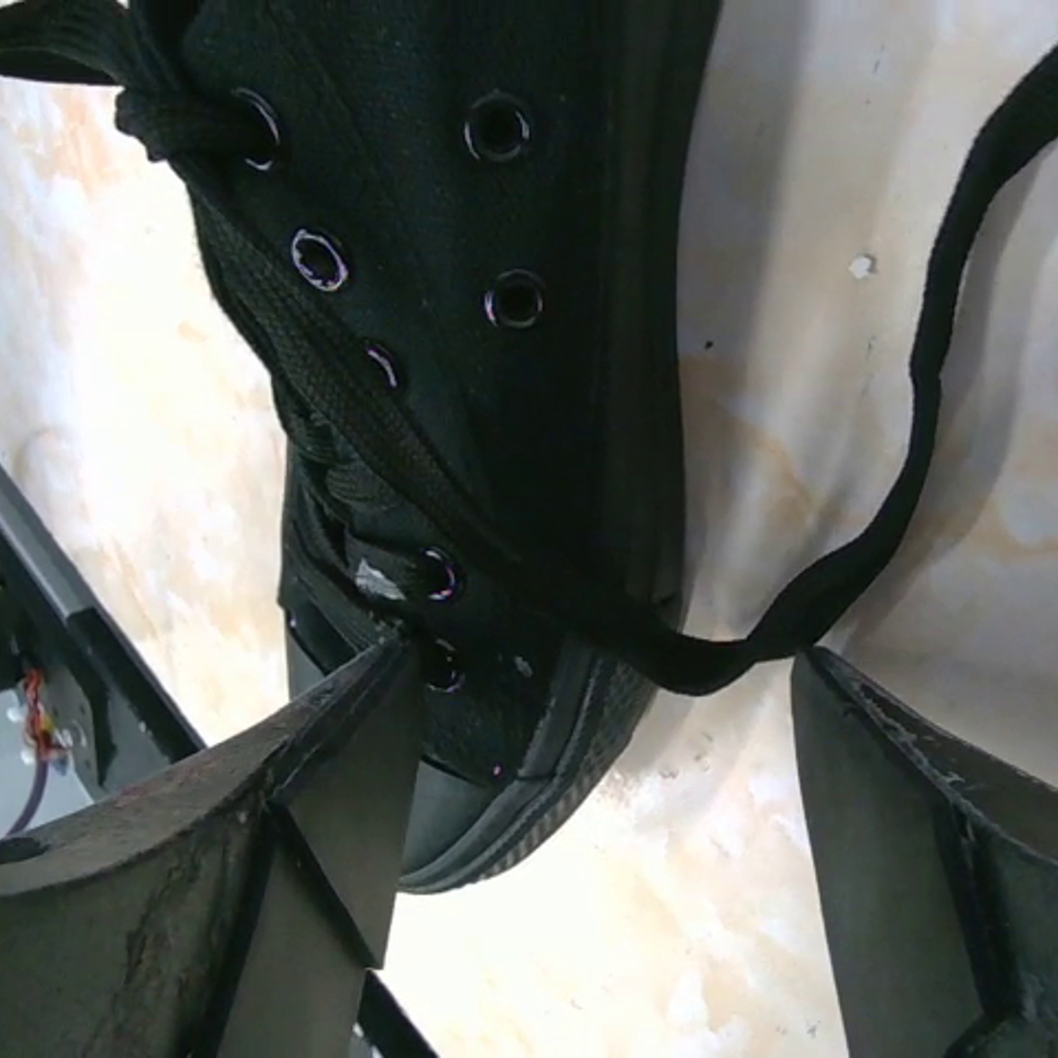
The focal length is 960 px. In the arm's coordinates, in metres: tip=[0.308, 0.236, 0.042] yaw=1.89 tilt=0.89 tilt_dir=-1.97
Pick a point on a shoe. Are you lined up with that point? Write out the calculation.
Shoe: at (419, 148)
Where the gripper would land if lowered straight down: (598, 666)
Error right in the image ≈ -0.004 m
Error up in the image ≈ 0.074 m
Image right, in the arm's axes = (cos(yaw), sin(yaw)) = (cos(1.89), sin(1.89)) = (-0.314, 0.949)
Image up, in the arm's axes = (-sin(yaw), cos(yaw)) = (-0.949, -0.314)
Move = error right · image right + error up · image up = -0.004 · (-0.314, 0.949) + 0.074 · (-0.949, -0.314) = (-0.069, -0.027) m
Target = tip + move = (0.308, 0.236) + (-0.069, -0.027) = (0.239, 0.209) m
Length of the move = √((-0.069)² + (-0.027)²) = 0.074 m
Lined up (within 0.02 m)? 0.074 ≥ 0.02, so no
